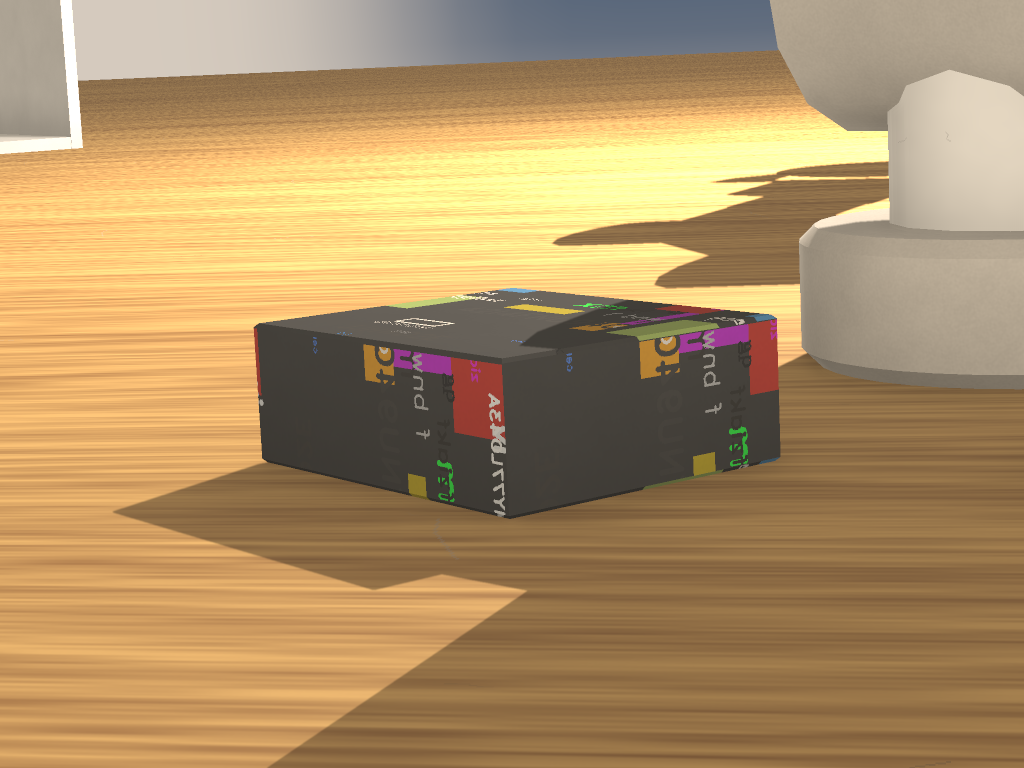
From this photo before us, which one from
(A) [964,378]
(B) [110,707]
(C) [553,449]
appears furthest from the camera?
(A) [964,378]

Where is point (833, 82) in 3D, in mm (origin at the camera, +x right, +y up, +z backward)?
(81, 76, -558)

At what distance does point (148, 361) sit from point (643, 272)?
222 millimetres

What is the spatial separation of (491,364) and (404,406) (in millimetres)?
30

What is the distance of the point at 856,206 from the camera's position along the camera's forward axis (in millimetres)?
1009

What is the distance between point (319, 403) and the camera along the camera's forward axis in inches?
17.77

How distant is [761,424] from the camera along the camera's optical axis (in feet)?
1.46

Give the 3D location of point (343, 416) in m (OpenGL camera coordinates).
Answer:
(-0.034, -0.007, -0.445)

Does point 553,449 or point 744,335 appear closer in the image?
point 553,449

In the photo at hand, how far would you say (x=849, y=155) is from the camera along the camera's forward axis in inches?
53.39

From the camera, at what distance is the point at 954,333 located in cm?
51.7

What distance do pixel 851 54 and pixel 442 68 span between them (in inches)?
165.46

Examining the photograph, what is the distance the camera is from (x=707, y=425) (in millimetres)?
435

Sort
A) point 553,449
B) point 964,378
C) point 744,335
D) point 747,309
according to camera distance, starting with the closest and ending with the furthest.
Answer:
point 553,449 → point 744,335 → point 964,378 → point 747,309

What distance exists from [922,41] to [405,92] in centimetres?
260.2

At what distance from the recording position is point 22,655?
1.088ft

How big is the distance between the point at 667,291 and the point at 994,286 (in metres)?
0.23

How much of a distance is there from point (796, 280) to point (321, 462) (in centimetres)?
32.4

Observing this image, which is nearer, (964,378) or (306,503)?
(306,503)

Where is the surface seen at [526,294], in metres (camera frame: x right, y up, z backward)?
(0.003, 0.020, -0.495)

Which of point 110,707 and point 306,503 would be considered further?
point 306,503

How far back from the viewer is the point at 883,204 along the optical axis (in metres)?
1.01

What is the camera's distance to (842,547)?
37.4 cm
